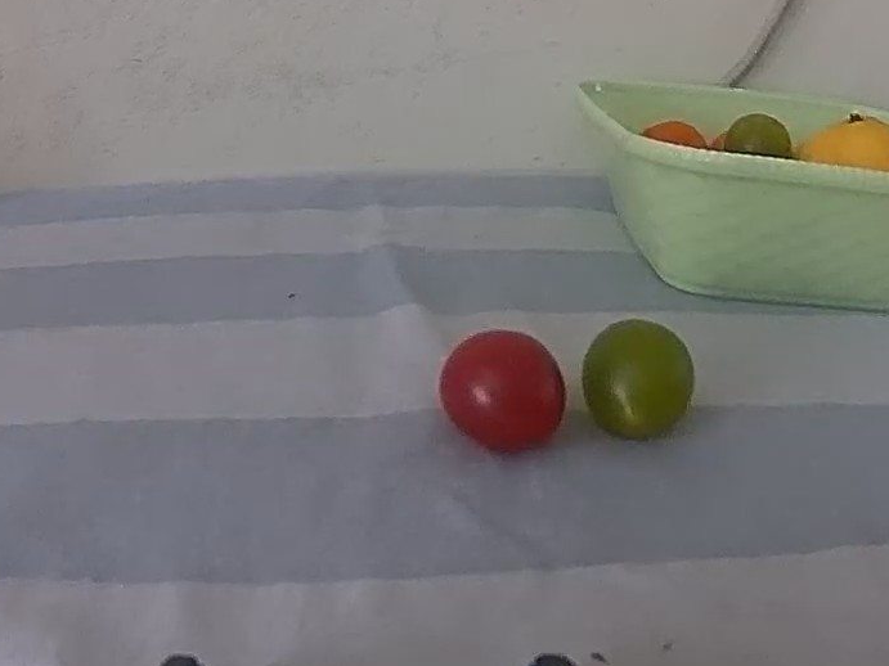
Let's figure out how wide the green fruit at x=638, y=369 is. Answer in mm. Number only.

28

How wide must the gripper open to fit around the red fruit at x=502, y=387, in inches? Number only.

1.2

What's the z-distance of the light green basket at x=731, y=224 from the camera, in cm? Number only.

29.4

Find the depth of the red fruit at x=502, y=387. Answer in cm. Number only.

22.1

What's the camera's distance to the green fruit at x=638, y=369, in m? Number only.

0.227

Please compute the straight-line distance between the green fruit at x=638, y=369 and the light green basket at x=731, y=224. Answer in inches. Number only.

4.0

